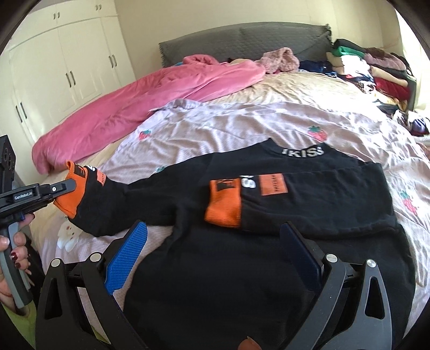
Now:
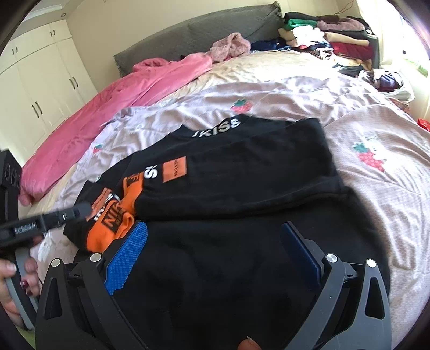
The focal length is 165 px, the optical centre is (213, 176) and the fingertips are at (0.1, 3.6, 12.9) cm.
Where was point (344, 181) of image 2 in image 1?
[397, 220]
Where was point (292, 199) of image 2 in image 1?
[371, 229]
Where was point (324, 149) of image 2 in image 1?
[387, 193]
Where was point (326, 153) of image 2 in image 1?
[388, 196]
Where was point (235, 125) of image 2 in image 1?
[319, 152]
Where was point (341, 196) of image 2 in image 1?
[396, 231]
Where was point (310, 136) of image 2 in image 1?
[377, 179]
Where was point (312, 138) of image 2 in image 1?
[379, 181]
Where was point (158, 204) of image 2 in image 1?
[270, 220]
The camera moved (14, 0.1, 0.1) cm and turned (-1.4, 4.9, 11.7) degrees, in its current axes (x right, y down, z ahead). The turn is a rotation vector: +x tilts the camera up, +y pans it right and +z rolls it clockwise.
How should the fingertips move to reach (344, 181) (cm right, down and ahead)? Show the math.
In image 1: (397, 220)
Lens distortion: too large to triangulate
Depth ≈ 16.2 cm
Right of the camera ≈ 16.8 cm
Down from the camera ≈ 0.6 cm
Offset = (right, down, depth) - fingertips = (16.8, 0.6, 16.2) - (0.1, 3.6, 12.9) = (16.7, -3.0, 3.3) cm
Would the fingertips close on that exact spot? no
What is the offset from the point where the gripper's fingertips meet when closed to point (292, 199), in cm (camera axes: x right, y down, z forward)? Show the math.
In image 1: (371, 229)
Lens distortion: too large to triangulate
Depth ≈ 16.5 cm
Right of the camera ≈ 8.6 cm
Down from the camera ≈ 2.5 cm
Offset = (right, down, depth) - fingertips = (8.6, 2.5, 16.5) - (0.1, 3.6, 12.9) = (8.5, -1.1, 3.6) cm
Would the fingertips close on that exact spot? no
